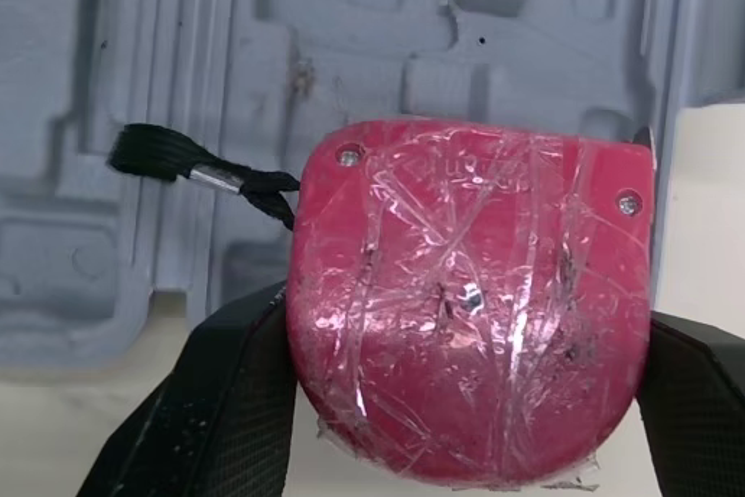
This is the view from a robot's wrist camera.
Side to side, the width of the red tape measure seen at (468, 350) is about 2.2 in.
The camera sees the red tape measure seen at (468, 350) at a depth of 3.2 in.
